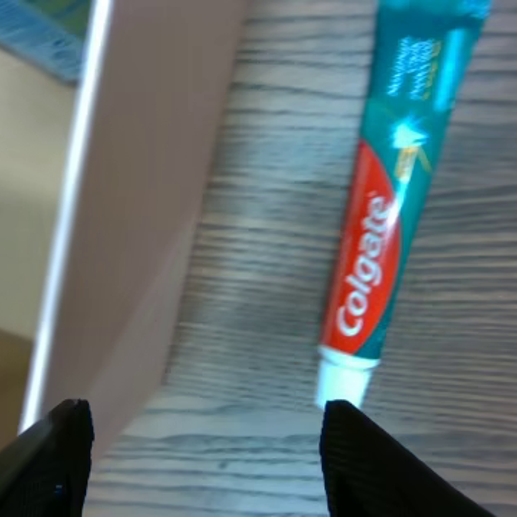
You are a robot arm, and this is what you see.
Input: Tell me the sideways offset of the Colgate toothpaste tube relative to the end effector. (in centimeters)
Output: Just about 7.5 centimeters right.
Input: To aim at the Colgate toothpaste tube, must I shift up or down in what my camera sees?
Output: Up from the camera's view.
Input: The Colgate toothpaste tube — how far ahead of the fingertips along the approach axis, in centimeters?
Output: Estimated 9.7 centimeters.
